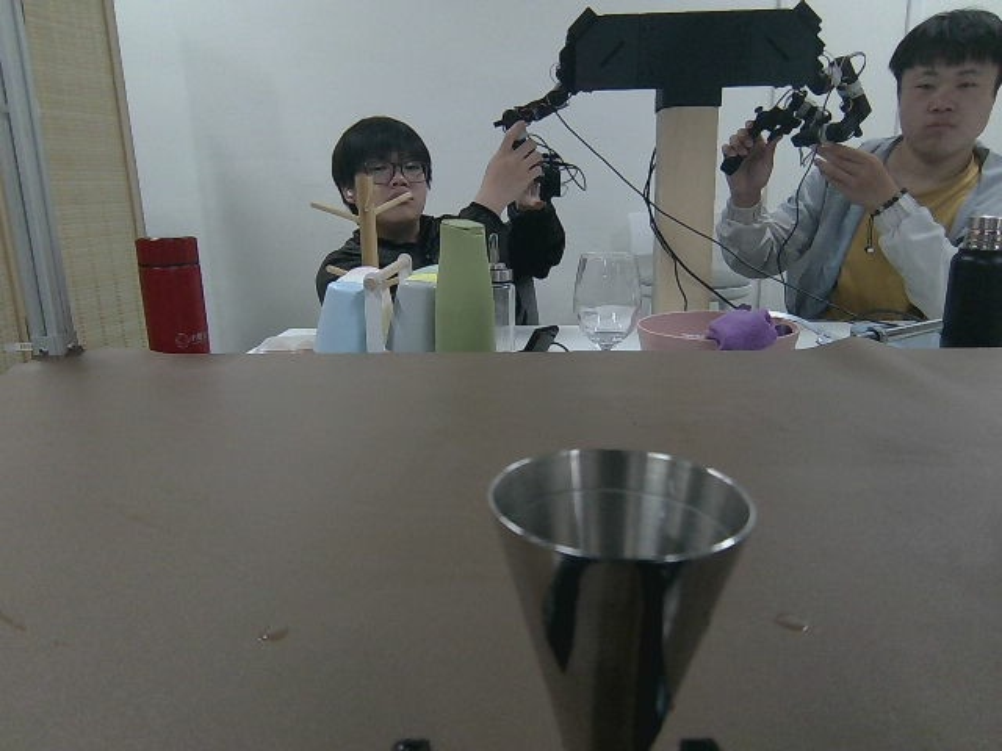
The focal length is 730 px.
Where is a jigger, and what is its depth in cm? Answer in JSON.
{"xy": [620, 540], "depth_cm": 15.3}
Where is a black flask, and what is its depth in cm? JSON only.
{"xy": [973, 313], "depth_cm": 85.3}
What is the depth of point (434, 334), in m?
0.841
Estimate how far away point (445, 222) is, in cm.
80.5
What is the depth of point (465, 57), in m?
2.457
